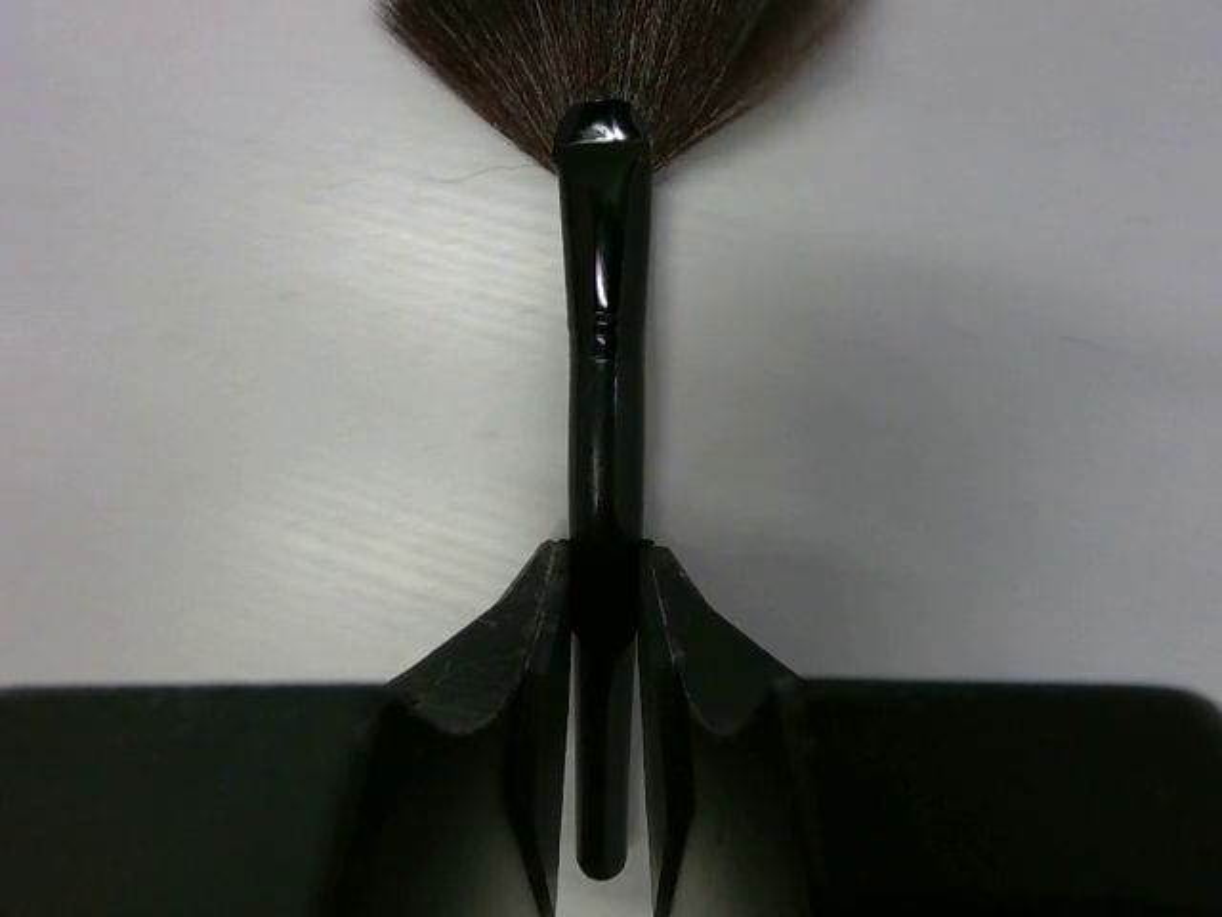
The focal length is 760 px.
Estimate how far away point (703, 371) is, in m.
0.14
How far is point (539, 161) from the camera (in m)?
0.14
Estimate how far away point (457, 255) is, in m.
0.15
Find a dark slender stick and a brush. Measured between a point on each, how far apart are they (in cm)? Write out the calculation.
Dark slender stick: pixel (600, 138), depth ≈ 12.7 cm
Brush: pixel (604, 86), depth ≈ 12.7 cm
Difference across the image ≈ 0.9 cm
Depth difference = 12.7 - 12.7 = 0.0 cm
Distance = √(difference across the image² + depth difference²) = √(0.9² + 0.0²) = 0.9 cm
